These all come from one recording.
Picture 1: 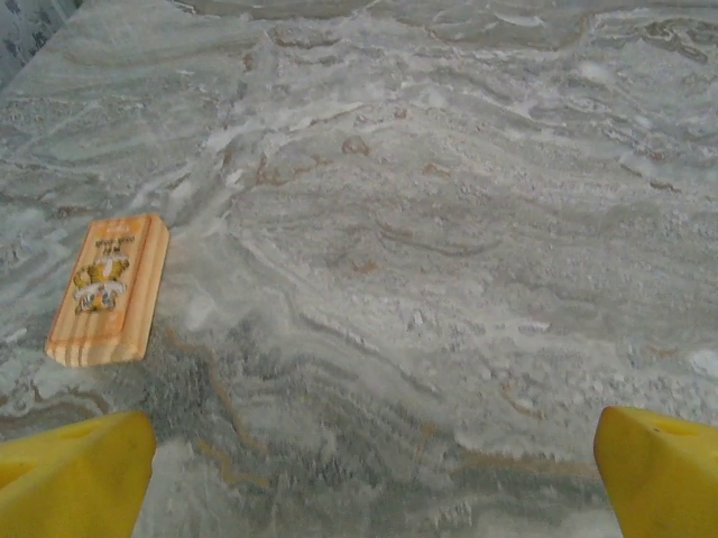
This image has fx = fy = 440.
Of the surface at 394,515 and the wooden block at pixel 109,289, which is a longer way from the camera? wooden block at pixel 109,289
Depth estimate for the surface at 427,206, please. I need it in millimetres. 192
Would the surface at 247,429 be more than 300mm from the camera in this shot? No.
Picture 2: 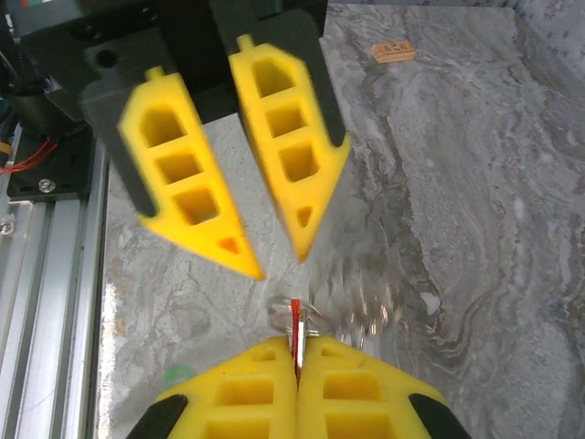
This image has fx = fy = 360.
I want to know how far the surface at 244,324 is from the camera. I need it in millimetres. 305
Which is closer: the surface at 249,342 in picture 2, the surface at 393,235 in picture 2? surface at 249,342 in picture 2
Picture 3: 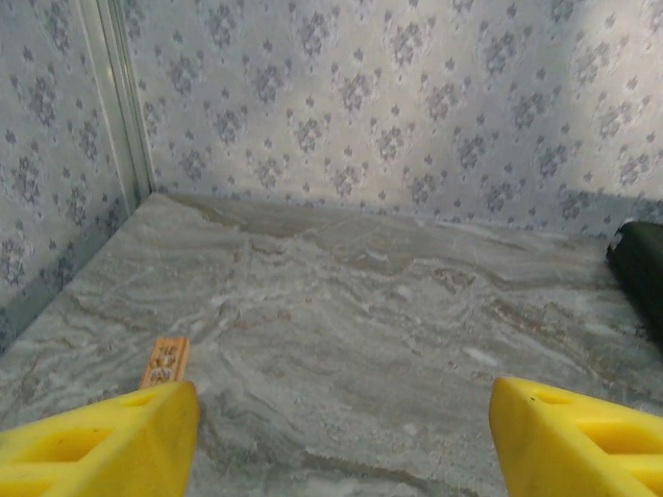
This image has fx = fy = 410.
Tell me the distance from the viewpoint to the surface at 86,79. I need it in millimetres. 506
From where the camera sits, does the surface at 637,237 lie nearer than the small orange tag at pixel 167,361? No.
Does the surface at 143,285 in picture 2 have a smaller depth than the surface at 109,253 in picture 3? Yes.
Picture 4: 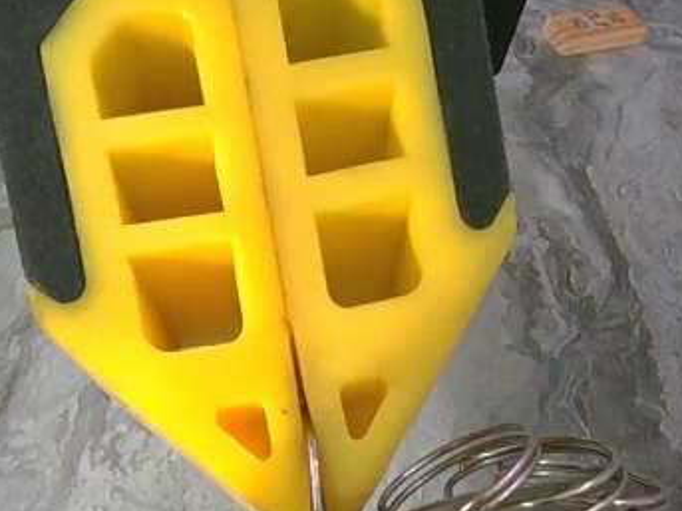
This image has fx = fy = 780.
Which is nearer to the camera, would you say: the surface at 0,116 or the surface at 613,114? surface at 0,116
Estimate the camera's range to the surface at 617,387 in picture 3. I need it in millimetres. 379
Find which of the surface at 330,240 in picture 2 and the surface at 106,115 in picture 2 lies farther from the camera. surface at 330,240 in picture 2
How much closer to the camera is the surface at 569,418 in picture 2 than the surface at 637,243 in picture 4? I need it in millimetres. 104
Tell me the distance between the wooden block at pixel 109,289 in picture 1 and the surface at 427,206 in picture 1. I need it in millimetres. 131
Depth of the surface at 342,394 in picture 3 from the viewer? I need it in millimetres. 354
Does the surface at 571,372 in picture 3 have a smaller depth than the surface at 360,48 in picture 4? No.
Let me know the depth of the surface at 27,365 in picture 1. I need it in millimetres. 162
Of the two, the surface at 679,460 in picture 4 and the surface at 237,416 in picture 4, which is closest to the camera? surface at 237,416 in picture 4
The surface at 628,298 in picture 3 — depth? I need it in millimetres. 487
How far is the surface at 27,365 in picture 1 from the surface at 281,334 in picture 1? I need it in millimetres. 96
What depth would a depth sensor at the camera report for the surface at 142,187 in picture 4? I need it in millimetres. 81
